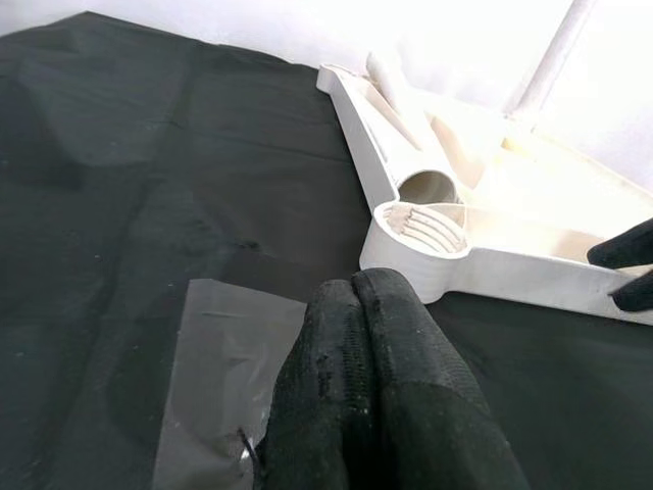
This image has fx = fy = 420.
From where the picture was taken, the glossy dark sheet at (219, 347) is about 19 cm away.
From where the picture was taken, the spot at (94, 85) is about 41 cm away.
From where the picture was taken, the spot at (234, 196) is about 31 cm away.
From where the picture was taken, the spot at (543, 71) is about 52 cm away.
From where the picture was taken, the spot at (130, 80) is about 45 cm away.
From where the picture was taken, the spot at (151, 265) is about 22 cm away.
